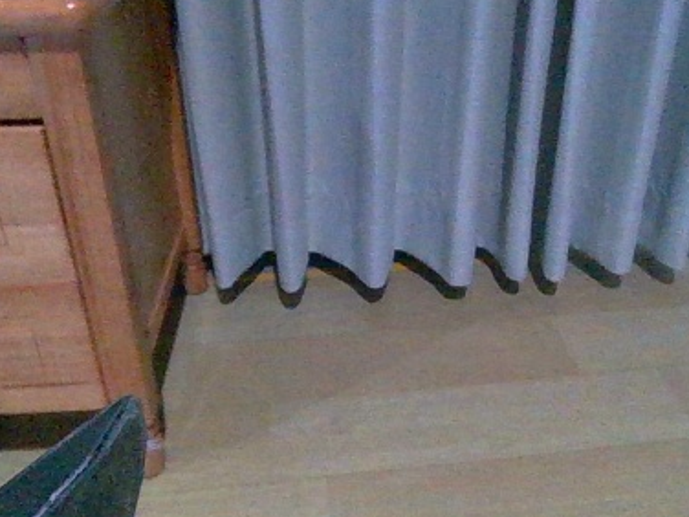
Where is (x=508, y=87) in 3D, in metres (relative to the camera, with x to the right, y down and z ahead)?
(0.208, -0.217, 0.914)

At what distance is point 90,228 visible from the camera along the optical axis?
2.077 feet

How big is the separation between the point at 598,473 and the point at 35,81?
2.223 ft

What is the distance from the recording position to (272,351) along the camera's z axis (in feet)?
3.282

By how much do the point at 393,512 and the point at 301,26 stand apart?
0.558m

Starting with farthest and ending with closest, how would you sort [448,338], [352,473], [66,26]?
[448,338]
[352,473]
[66,26]

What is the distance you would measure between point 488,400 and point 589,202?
13.59 inches

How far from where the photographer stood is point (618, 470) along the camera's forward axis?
79.6cm

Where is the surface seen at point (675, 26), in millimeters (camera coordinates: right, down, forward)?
(402, -282, 865)

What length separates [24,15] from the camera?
1.784ft

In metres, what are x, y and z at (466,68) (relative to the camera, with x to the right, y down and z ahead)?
(0.149, -0.231, 0.882)

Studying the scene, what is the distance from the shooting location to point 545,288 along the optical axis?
3.549 feet

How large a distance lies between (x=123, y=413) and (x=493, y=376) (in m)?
0.874

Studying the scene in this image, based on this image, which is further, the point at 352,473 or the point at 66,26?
the point at 352,473

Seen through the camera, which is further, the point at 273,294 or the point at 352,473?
the point at 273,294

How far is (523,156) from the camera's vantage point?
950 millimetres

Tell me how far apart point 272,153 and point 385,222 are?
0.172 m

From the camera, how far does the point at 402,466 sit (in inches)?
32.18

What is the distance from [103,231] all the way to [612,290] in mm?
746

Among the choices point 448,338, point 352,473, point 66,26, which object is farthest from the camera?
point 448,338

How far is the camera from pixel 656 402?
877 mm

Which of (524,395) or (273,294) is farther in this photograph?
(273,294)

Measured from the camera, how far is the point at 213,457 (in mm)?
841
